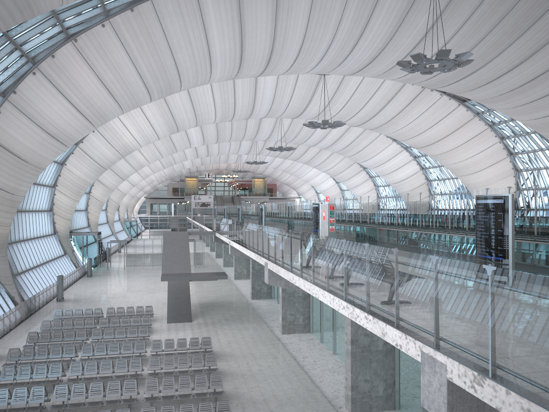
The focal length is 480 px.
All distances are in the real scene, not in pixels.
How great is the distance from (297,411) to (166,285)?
90.0 ft

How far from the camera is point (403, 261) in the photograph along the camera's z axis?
6.10 m

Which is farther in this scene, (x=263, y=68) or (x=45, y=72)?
(x=263, y=68)

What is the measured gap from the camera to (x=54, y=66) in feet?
81.2

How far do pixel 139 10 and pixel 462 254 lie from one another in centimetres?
2006

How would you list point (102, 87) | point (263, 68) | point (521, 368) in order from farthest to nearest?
point (263, 68) → point (102, 87) → point (521, 368)

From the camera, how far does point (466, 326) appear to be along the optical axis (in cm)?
481

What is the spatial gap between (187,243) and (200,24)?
1344 cm

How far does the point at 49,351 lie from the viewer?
72.5ft

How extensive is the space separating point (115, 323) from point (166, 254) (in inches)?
216

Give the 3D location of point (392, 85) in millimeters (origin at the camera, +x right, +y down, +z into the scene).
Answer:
(11611, -11874, 46697)

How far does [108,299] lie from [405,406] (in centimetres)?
2559

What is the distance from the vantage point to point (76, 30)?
928 inches

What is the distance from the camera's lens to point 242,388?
17.4m

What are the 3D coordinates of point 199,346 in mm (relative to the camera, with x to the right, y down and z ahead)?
(-3288, 6188, 20904)

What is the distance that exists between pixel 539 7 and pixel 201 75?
832 inches

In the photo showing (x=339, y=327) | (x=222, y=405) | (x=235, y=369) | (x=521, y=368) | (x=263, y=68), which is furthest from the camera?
(x=263, y=68)

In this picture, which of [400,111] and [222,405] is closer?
[222,405]

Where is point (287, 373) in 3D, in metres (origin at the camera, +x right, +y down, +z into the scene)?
(0.53, 6.69, 19.05)

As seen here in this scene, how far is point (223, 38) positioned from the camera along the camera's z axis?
2790 centimetres

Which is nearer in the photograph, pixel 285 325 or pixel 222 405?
pixel 222 405

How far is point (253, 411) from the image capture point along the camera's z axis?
15468 millimetres

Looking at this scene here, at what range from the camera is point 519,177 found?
5328cm
